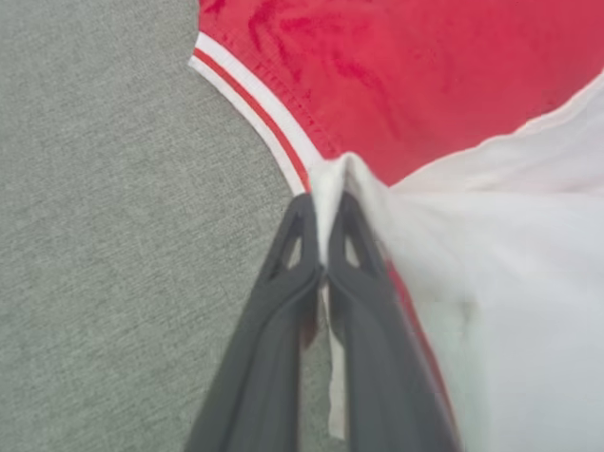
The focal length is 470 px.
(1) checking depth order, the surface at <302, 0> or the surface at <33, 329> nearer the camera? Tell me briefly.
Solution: the surface at <33, 329>
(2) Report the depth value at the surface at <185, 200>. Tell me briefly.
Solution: Somewhere near 179 mm.
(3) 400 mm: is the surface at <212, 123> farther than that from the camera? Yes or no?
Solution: No.
